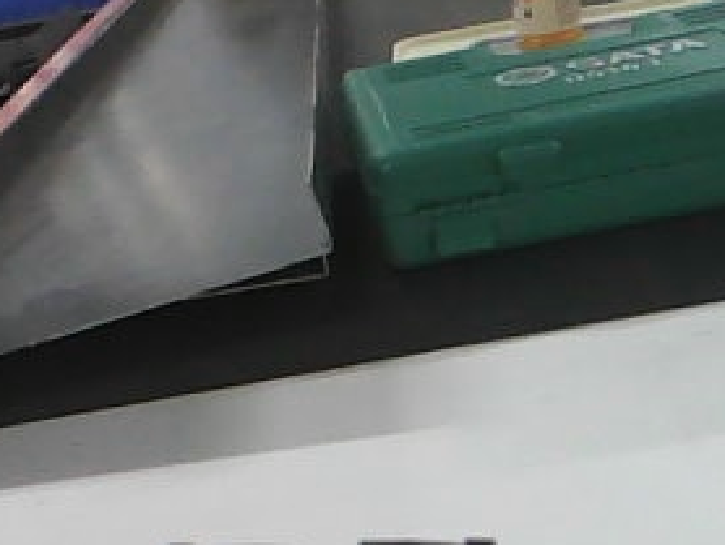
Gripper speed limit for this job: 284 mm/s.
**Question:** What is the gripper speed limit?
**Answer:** 284 mm/s

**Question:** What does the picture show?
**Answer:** A green plastic case sits on a dark surface beside a grey, smooth sheet-like object, with a pale surface in the foreground.

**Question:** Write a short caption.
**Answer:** A green case on a dark surface next to a grey panel.

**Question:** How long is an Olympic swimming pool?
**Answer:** 50 metres

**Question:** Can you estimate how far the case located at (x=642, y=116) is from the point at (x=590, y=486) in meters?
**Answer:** Around 0.266 m.

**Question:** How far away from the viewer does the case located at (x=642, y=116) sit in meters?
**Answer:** It's about 0.767 m away.

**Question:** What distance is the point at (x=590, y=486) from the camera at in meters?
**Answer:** I'd say 0.591 m.

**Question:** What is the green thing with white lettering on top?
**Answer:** A hard plastic case

